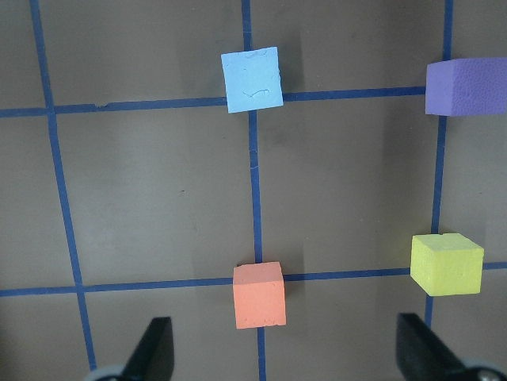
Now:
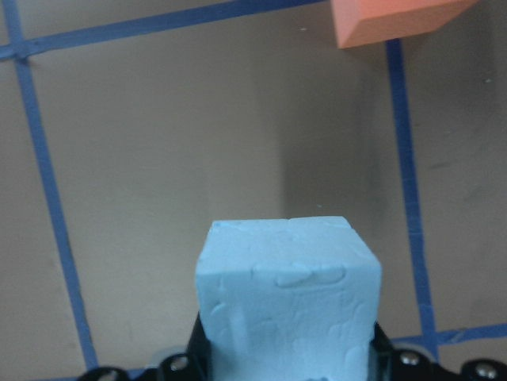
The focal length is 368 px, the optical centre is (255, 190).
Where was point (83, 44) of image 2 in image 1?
out of view
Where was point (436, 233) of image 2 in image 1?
[259, 33]
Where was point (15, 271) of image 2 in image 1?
[4, 35]
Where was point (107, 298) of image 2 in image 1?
[62, 57]
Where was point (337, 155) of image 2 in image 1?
out of view
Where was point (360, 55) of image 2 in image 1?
out of view
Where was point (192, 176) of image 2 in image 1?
out of view
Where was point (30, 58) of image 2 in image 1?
out of view
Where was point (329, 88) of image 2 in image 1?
out of view
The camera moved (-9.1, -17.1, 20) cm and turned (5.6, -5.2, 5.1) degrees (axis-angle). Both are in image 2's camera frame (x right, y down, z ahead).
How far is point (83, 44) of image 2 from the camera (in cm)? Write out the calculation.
Match in image 1: out of view, so can't triangulate
Depth by eye: about 24.3 cm
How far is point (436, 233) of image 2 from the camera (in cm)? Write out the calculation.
Match in image 1: (259, 33)
Lens distortion: small
With the camera's turn undone = (259, 33) rotated by (-5.6, 5.2, -5.1) degrees = (280, 72)
Parallax in y = 72 - 233 = -161 px
Pixels from centre = 72 - 190 = -118 px
Depth = (focal length * move down - pixels from centre * move ahead) / parallax = (368 * (-17.1) - (-118) * 20) / (-161) = (-6292.8 - (-2360)) / (-161) = -3932.8 / (-161) = 24.4 cm
